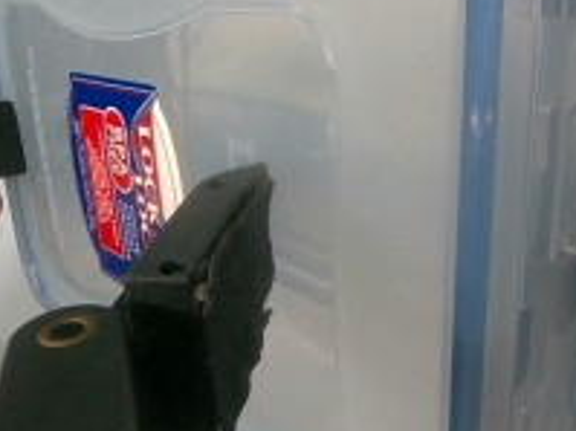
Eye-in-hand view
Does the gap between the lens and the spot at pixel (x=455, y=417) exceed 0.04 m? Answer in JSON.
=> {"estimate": true}
